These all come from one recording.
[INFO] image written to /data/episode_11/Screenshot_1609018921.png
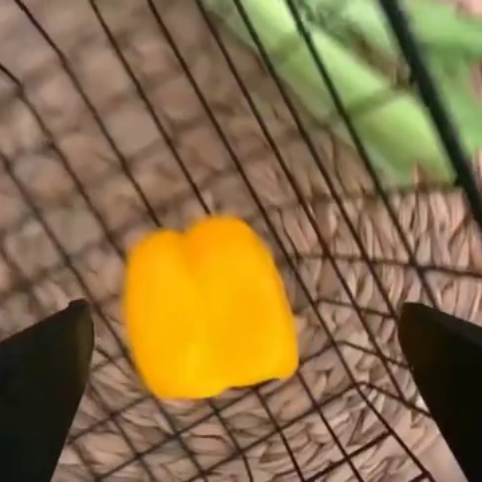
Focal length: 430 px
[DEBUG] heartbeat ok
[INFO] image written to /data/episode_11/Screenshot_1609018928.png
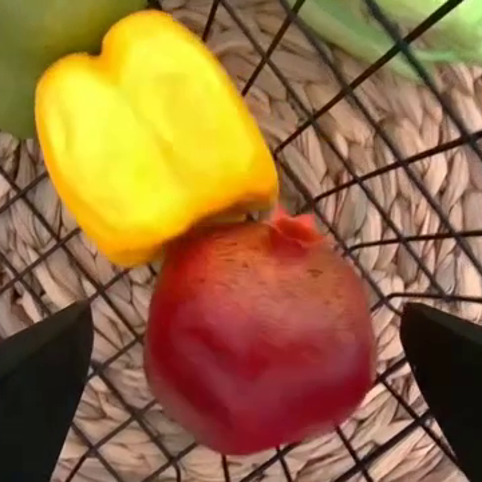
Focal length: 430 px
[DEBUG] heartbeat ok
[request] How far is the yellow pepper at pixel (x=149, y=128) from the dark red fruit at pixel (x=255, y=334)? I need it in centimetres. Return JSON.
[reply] {"estimate_cm": 6.1}
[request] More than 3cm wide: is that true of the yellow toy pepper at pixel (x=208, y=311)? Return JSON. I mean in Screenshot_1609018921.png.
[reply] {"estimate": true}
